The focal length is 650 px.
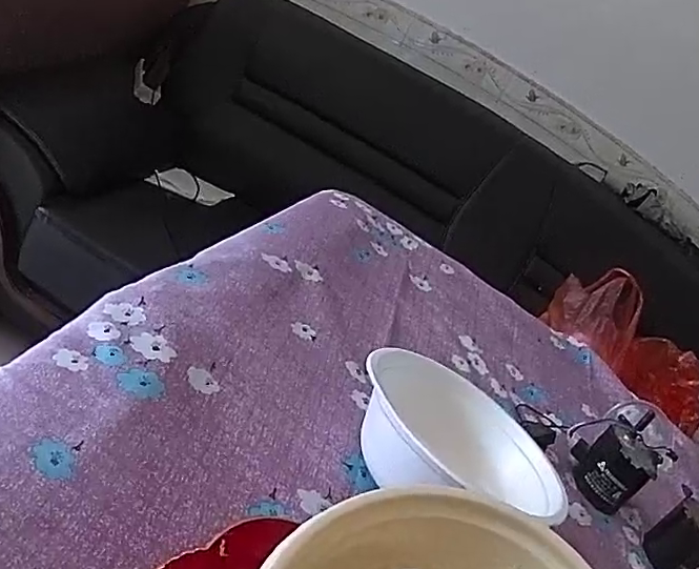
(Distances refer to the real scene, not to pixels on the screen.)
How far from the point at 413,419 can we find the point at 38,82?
120.9cm

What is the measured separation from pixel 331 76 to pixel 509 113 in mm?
500

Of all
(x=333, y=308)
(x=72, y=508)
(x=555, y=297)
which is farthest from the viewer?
(x=555, y=297)

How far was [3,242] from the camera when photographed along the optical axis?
1.202 metres

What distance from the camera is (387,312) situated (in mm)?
579

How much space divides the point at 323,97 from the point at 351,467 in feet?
4.277

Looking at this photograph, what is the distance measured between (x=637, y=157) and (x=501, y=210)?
1.638 feet

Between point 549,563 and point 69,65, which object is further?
point 69,65

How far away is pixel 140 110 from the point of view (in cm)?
141.0

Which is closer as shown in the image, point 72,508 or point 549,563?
point 549,563

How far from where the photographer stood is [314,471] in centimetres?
35.7

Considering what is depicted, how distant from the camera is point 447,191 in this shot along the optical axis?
154.4cm

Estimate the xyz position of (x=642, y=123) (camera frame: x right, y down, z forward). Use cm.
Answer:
(81.6, -46.6, 162.3)

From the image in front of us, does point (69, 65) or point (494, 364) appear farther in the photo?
point (69, 65)

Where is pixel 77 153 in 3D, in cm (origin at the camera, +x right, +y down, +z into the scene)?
(-52.0, -27.7, 118.7)

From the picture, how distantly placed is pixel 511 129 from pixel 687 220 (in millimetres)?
574

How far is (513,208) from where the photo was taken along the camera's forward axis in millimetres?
1516

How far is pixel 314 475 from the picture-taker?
0.355 metres

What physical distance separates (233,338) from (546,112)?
150.1 centimetres

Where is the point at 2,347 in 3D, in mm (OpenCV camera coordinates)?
(-776, 123, 1307)

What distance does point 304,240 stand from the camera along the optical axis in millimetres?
593

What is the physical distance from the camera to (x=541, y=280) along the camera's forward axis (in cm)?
149.8

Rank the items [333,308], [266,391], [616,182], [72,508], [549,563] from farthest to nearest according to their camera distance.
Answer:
1. [616,182]
2. [333,308]
3. [266,391]
4. [72,508]
5. [549,563]
